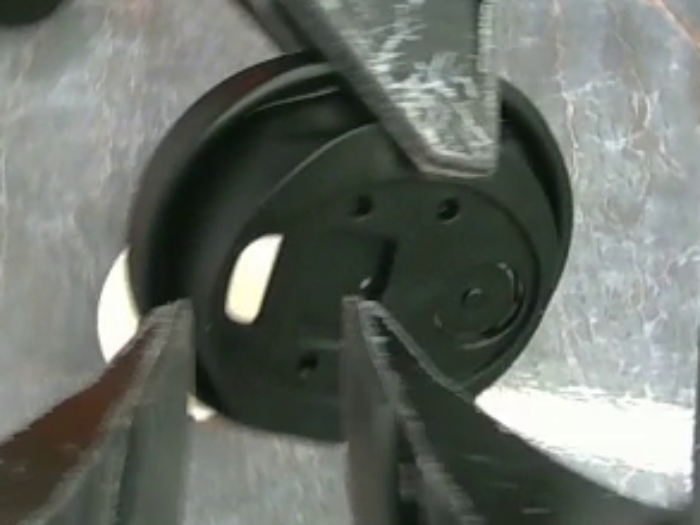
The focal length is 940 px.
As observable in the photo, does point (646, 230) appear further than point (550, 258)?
Yes

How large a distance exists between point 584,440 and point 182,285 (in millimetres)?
324

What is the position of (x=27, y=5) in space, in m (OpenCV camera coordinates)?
(-0.190, -0.151, 0.530)

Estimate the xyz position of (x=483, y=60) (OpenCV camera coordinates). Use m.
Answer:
(0.024, -0.036, 0.167)

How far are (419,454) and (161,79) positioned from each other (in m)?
0.474

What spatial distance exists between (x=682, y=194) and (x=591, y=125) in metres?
0.058

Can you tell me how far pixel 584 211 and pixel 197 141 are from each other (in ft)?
1.169

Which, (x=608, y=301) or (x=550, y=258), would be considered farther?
(x=608, y=301)

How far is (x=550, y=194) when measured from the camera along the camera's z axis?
0.605 feet

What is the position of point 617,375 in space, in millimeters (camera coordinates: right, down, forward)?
(126, 53, 458)

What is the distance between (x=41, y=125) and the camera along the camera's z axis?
52.6cm

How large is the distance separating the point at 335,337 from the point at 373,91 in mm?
46

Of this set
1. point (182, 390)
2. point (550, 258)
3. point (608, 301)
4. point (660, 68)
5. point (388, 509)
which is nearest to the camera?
point (388, 509)

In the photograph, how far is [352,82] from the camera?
162 millimetres

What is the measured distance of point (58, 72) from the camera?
0.538 meters

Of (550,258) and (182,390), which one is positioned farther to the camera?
(550,258)

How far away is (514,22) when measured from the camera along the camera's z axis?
0.529m

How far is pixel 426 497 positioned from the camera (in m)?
0.079

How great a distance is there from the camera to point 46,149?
52.1 centimetres

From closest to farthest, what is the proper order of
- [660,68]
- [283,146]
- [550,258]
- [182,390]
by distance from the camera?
[182,390], [283,146], [550,258], [660,68]

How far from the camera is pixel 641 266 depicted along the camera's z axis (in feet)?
1.560

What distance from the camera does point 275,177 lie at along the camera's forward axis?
0.156 meters

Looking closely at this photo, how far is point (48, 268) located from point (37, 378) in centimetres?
6.0
